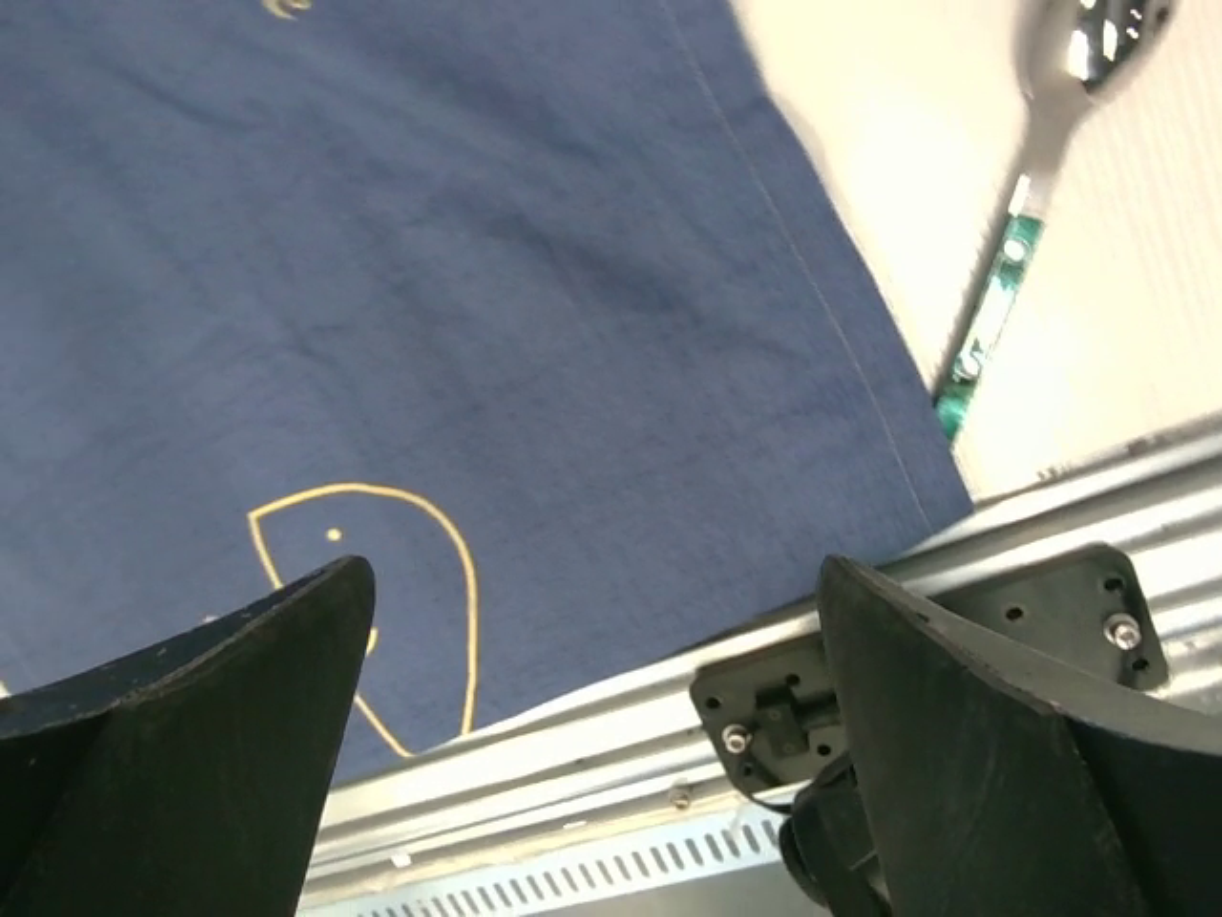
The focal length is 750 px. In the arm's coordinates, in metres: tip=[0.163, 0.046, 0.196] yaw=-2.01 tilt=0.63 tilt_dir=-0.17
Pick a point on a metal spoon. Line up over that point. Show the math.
Metal spoon: at (1089, 46)
Going straight down, the gripper lands at: (678, 402)
Error right in the picture ≈ 0.136 m
Error up in the picture ≈ 0.130 m
Picture right, in the arm's axes = (cos(yaw), sin(yaw)) = (cos(-2.01), sin(-2.01)) = (-0.425, -0.905)
Picture up, in the arm's axes = (-sin(yaw), cos(yaw)) = (0.905, -0.425)
Move = error right × picture right + error up × picture up = 0.136 × (-0.425, -0.905) + 0.130 × (0.905, -0.425) = (0.060, -0.178) m
New position = tip + move = (0.163, 0.046) + (0.060, -0.178) = (0.223, -0.132) m
Length of the move = √(0.060² + (-0.178)²) = 0.188 m
Lined up before moving (within 0.02 m)? 0.188 ≥ 0.02, so no
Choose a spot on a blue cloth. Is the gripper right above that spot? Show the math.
Blue cloth: at (482, 297)
Going straight down, the gripper lands at: (678, 402)
Error right in the picture ≈ -0.086 m
Error up in the picture ≈ 0.042 m
Picture right, in the arm's axes = (cos(yaw), sin(yaw)) = (cos(-2.01), sin(-2.01)) = (-0.425, -0.905)
Picture up, in the arm's axes = (-sin(yaw), cos(yaw)) = (0.905, -0.425)
Move = error right × picture right + error up × picture up = -0.086 × (-0.425, -0.905) + 0.042 × (0.905, -0.425) = (0.075, 0.060) m
New position = tip + move = (0.163, 0.046) + (0.075, 0.060) = (0.238, 0.106) m
Length of the move = √(0.075² + 0.060²) = 0.096 m
Lined up (within 0.02 m)? 0.096 ≥ 0.02, so no
